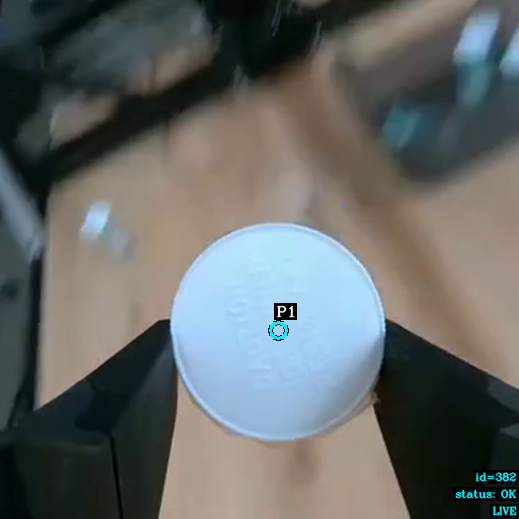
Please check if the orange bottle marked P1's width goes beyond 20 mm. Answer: yep
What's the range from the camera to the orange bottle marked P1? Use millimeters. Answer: 95 mm
